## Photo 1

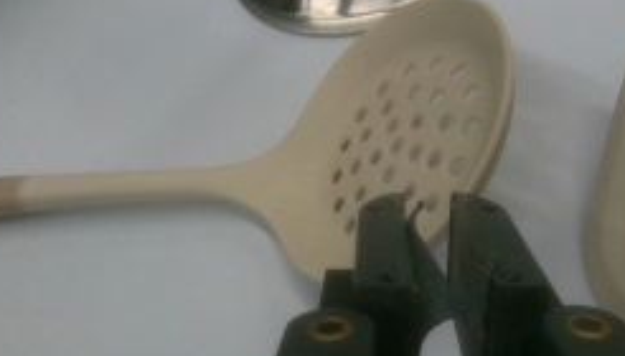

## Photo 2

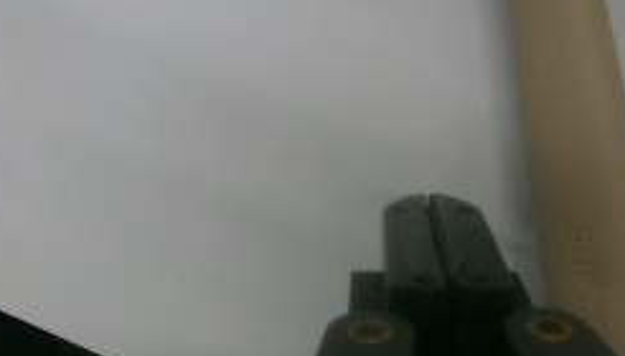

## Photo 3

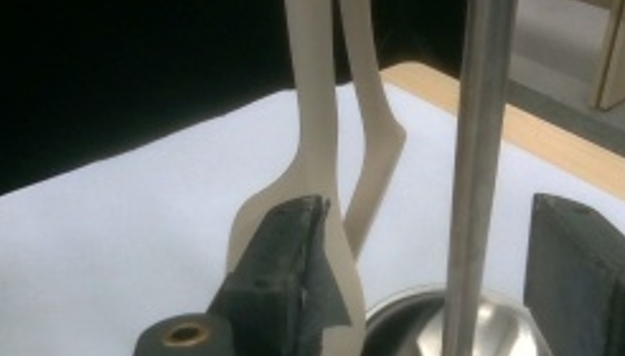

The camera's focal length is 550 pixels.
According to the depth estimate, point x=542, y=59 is 210.5 cm from the camera.
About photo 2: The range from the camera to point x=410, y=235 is 9.1 cm.
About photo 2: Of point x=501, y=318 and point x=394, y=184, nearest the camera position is point x=501, y=318.
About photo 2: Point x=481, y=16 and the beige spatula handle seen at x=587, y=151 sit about 4.1 cm from each other.
